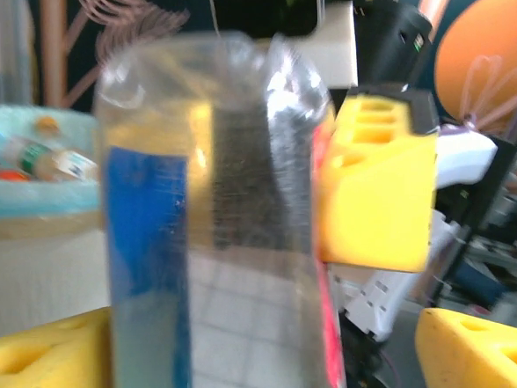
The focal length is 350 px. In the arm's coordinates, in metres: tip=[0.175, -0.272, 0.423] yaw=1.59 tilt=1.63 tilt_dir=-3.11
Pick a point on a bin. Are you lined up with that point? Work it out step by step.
Bin: pixel (24, 215)
Spot straight below the gripper: (273, 324)
Error right in the image ≈ -0.223 m
Error up in the image ≈ 0.236 m
Image right, in the arm's axes = (cos(yaw), sin(yaw)) = (cos(1.59), sin(1.59)) = (-0.019, 1.000)
Image up, in the arm's axes = (-sin(yaw), cos(yaw)) = (-1.000, -0.019)
Move = error right × image right + error up × image up = -0.223 × (-0.019, 1.000) + 0.236 × (-1.000, -0.019) = (-0.232, -0.227) m
New position = tip + move = (0.175, -0.272) + (-0.232, -0.227) = (-0.057, -0.499) m
Length of the move = √((-0.232)² + (-0.227)²) = 0.325 m
Lined up (within 0.02 m)? 0.325 ≥ 0.02, so no
